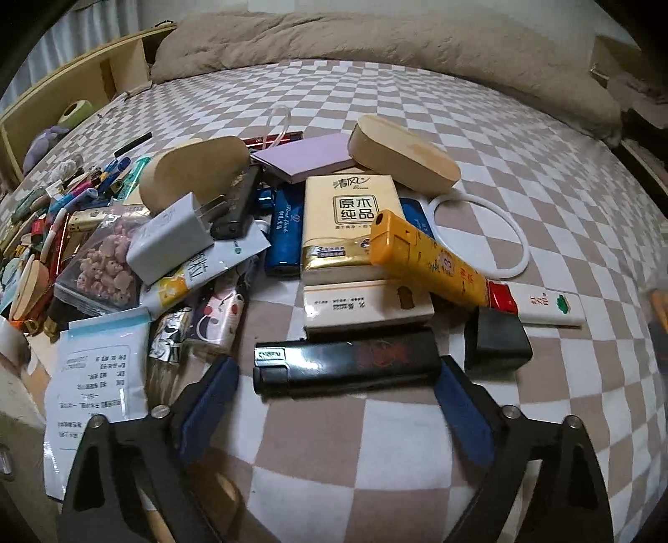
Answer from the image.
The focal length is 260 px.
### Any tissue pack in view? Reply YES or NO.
YES

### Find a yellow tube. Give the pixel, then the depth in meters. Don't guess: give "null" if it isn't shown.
column 428, row 259, 0.107 meters

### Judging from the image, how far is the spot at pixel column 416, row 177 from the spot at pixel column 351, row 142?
0.054 meters

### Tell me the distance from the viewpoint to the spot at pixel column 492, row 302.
0.119 meters

